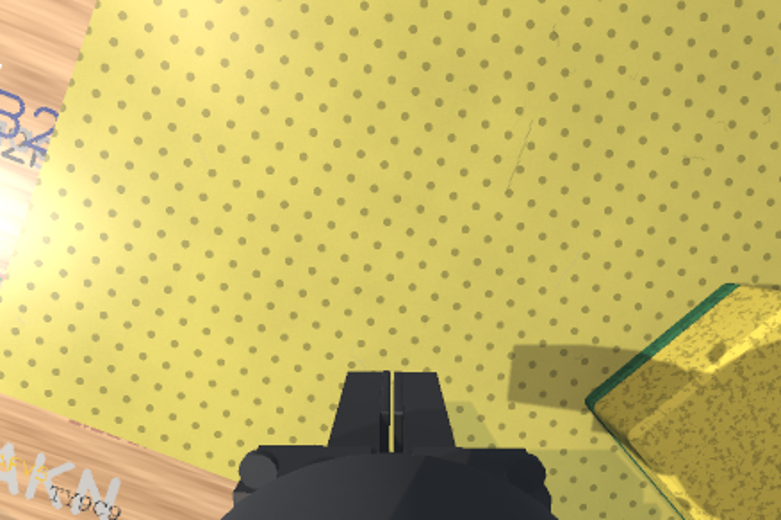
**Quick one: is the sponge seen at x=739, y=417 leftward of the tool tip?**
nope

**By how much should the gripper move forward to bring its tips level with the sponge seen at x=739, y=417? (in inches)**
0.6

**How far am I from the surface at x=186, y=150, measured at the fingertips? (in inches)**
4.4

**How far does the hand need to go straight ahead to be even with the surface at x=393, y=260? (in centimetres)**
4.5

